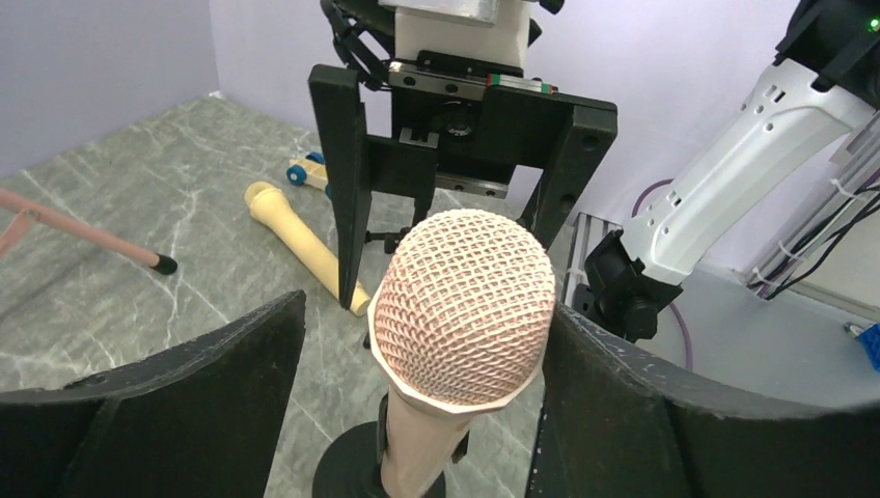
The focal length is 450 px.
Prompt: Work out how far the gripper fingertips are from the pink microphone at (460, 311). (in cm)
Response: Around 4.4 centimetres.

